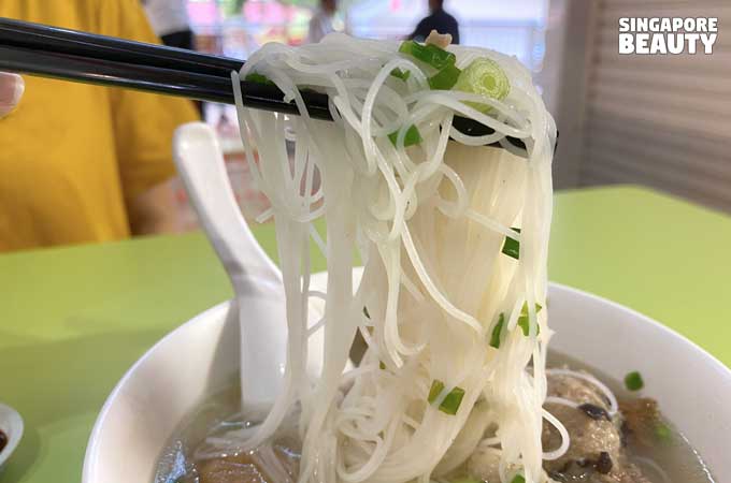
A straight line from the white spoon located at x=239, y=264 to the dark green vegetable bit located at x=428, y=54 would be 11 centimetres long.
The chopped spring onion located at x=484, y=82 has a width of 1 centimetre.
